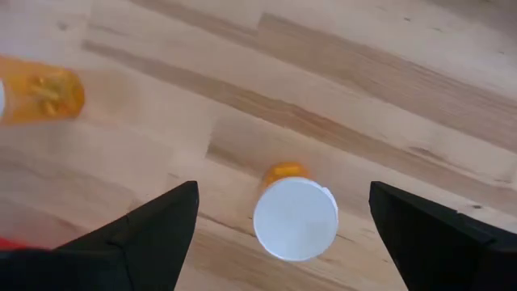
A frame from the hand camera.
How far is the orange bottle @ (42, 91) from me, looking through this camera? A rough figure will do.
16 cm
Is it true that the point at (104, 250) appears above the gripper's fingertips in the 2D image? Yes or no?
no
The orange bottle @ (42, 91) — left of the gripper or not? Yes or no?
yes
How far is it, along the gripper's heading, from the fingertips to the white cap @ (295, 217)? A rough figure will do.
2 cm
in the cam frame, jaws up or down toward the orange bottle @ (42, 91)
up
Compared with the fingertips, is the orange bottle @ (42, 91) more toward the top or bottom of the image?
top
